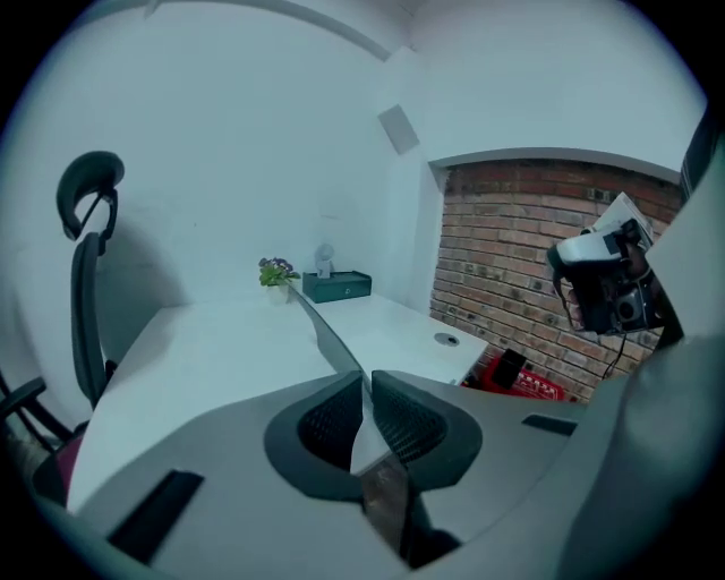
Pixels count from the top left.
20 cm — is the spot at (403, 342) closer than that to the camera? no
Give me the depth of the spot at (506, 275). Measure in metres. Looks like 0.608 m.
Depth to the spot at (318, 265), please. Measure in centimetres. Roughly 60.4 cm from the viewpoint.
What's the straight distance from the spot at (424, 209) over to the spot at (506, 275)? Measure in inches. I get 18.9 in.
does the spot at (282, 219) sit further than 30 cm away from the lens yes
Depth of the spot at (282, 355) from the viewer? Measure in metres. It's about 0.296 m away.
